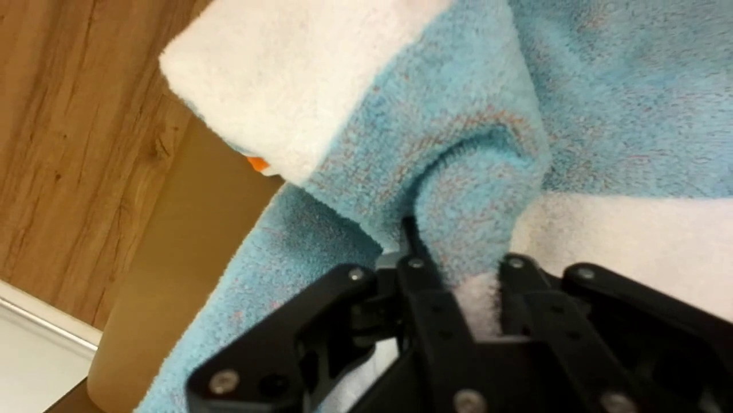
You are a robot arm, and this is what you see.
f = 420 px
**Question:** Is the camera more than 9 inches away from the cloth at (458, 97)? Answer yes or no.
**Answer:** No

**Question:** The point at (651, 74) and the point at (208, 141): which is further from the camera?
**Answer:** The point at (208, 141)

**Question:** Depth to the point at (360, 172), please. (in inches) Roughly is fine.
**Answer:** Around 6 inches

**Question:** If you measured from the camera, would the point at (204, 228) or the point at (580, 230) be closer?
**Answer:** The point at (580, 230)

